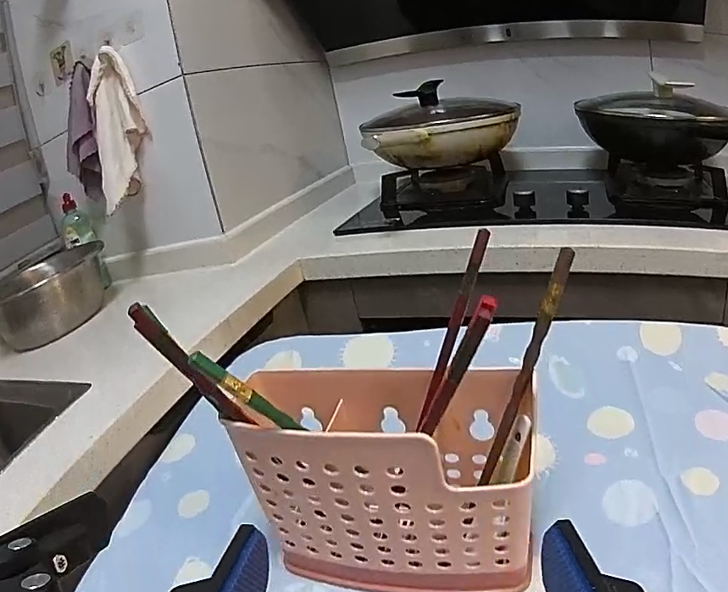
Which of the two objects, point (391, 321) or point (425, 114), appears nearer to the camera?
point (391, 321)

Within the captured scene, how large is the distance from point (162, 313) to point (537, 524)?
0.634 metres

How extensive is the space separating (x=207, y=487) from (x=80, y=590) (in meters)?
0.162

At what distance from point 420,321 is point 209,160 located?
0.464 meters

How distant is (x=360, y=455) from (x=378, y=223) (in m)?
0.704

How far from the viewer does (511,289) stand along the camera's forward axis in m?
0.763

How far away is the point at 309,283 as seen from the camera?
0.889 m

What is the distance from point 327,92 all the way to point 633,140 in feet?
2.564

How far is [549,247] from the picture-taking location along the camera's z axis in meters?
0.713

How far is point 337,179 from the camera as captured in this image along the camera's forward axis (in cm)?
131.1

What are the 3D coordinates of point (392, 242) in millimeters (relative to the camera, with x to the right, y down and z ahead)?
(45, -86, 844)

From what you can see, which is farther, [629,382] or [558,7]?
[558,7]

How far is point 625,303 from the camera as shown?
70.6cm

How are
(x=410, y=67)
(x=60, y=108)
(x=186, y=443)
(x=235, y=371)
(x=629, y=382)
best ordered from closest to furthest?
(x=629, y=382)
(x=186, y=443)
(x=235, y=371)
(x=60, y=108)
(x=410, y=67)

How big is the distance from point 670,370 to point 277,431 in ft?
1.404

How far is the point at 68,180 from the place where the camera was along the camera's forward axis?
3.282 feet

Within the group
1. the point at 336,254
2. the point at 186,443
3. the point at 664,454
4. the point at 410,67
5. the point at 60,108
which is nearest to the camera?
the point at 664,454

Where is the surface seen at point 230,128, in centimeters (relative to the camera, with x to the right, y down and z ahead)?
(-25.1, -32.1, 93.6)

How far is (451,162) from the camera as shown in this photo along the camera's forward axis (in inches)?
37.80

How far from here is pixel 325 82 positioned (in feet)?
4.228

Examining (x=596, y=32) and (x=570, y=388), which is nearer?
(x=570, y=388)

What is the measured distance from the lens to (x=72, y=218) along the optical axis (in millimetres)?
975

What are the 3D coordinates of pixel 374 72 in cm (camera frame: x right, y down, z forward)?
(1.7, -58.3, 127.8)
